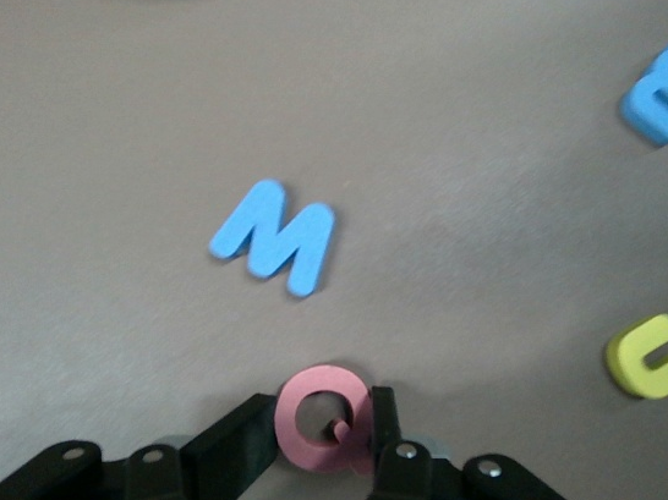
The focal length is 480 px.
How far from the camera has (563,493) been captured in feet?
0.50

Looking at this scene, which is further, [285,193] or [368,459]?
[285,193]

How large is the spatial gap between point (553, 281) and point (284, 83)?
12.2cm

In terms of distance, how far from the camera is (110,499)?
0.10 m

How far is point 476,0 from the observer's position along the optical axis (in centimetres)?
18.3

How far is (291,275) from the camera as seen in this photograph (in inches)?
6.31

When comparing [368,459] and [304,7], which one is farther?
[304,7]

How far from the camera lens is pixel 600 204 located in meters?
0.17

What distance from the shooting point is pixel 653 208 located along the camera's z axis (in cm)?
16.8

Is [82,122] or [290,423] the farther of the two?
[82,122]

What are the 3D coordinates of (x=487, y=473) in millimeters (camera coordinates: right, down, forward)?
(35, 51, 106)

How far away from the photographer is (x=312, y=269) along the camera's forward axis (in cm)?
16.0

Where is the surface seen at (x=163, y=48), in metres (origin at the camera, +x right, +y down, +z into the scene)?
(-0.065, -0.077, 0.182)

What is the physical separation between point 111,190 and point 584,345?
0.578ft

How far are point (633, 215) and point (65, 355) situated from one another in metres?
0.21

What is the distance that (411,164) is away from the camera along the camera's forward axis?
0.17 meters

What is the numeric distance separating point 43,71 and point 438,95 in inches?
5.90

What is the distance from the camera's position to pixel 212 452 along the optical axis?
0.12 metres

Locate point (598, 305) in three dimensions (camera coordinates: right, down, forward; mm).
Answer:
(93, 19, 163)

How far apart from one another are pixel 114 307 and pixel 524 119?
0.535ft

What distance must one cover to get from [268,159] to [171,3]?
7.6cm
